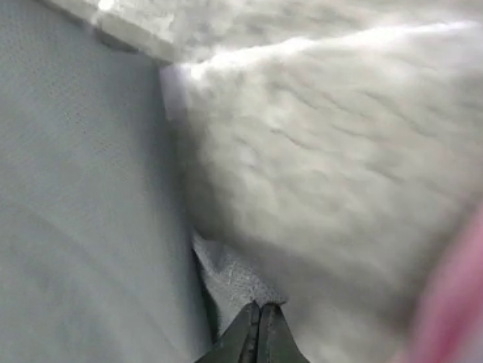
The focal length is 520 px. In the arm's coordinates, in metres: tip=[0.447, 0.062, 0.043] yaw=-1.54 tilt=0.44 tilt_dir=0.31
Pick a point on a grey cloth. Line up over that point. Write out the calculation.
Grey cloth: at (24, 273)
Where the gripper would land: (273, 277)
Gap right in the image ≈ -0.091 m
Gap up in the image ≈ -0.005 m
Image right, in the arm's axes = (cos(yaw), sin(yaw)) = (cos(-1.54), sin(-1.54)) = (0.031, -1.000)
Image up, in the arm's axes = (-sin(yaw), cos(yaw)) = (1.000, 0.031)
Move = gap right × image right + gap up × image up = -0.091 × (0.031, -1.000) + (-0.005) × (1.000, 0.031) = (-0.008, 0.091) m
New position = tip + move = (0.447, 0.062) + (-0.008, 0.091) = (0.439, 0.153) m
Length of the move = √((-0.008)² + 0.091²) = 0.091 m
Lined up already (within 0.02 m)? 0.091 ≥ 0.02, so no
